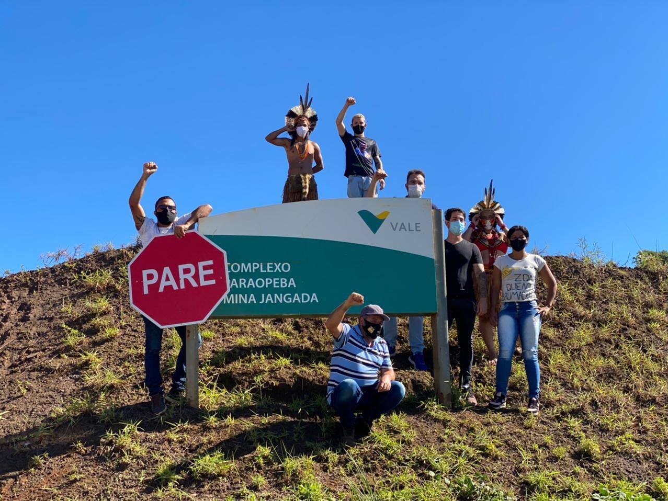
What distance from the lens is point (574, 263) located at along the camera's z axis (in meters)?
10.8

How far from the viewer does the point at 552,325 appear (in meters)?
9.16

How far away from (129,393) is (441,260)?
143 inches

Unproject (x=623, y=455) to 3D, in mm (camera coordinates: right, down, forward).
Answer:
(2855, 2021, 6163)

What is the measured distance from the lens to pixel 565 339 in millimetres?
8741

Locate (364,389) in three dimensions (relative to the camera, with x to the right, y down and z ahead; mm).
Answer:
(278, 1253, 5637)

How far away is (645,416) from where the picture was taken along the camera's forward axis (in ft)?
22.8

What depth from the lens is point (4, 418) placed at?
6482 mm

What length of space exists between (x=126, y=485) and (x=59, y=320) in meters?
3.98

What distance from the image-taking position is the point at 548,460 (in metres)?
5.87

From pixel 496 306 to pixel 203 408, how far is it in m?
3.36

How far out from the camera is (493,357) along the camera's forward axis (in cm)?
772

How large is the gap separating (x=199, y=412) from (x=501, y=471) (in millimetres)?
2906

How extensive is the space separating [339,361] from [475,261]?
2.26 metres

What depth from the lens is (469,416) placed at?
6.43m

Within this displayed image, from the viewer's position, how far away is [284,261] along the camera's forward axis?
21.7ft

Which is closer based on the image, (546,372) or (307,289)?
(307,289)

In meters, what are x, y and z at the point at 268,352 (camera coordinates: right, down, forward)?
(-0.81, 1.25, 7.69)

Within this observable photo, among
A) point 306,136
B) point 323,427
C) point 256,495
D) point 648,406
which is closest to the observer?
point 256,495

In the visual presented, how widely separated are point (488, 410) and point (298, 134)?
431 centimetres

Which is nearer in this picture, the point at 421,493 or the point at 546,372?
the point at 421,493

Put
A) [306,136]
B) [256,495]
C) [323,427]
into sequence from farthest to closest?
[306,136] → [323,427] → [256,495]

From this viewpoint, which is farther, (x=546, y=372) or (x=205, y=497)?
(x=546, y=372)
